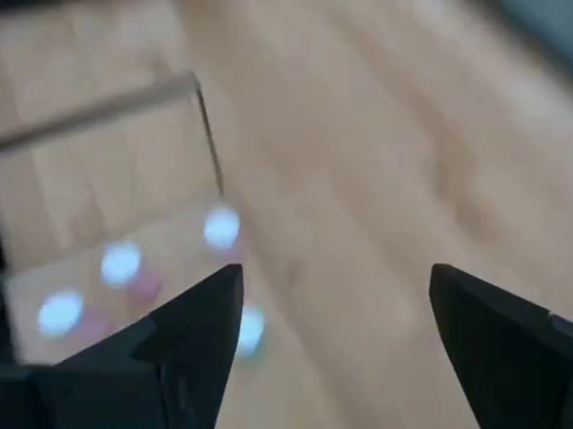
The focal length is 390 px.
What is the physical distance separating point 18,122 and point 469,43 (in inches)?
22.62

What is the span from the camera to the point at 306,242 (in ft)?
1.294

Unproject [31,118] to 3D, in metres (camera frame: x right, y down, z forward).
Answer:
(-0.300, -0.113, 0.474)

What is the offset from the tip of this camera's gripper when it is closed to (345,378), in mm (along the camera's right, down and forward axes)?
(35, 126, 231)

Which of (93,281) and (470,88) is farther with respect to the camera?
(470,88)

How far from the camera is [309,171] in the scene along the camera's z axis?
1.409ft

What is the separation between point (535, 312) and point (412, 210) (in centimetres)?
34.5

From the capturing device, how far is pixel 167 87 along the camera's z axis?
48.7 cm

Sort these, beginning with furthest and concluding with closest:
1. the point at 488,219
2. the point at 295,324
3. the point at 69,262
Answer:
the point at 488,219 > the point at 69,262 > the point at 295,324

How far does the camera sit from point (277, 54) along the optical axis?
50.6cm

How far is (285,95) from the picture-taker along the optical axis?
1.562 ft

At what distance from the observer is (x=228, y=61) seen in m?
0.503

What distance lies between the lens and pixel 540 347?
0.066m

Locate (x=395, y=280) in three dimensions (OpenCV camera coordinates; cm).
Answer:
(10.7, 6.5, 37.4)

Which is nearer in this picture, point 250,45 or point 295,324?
point 295,324

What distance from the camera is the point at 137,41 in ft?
1.715

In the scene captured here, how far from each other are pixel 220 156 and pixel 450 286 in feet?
1.220

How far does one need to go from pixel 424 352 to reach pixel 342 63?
358mm

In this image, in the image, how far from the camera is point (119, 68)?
503mm

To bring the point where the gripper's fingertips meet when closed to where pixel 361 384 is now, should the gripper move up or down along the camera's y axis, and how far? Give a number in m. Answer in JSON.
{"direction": "down", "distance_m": 0.131}

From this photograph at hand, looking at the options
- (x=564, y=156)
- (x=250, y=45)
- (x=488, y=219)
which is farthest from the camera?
(x=250, y=45)

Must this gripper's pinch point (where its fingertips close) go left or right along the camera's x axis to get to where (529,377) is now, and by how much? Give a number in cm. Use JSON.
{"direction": "right", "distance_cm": 2.8}

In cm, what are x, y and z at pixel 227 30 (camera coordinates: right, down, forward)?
(-7.9, -24.9, 52.7)

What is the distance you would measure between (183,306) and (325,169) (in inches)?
14.31

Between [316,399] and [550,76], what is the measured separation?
0.487 meters

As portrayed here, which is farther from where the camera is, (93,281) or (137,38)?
(137,38)

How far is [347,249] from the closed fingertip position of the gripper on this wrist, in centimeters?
28.5
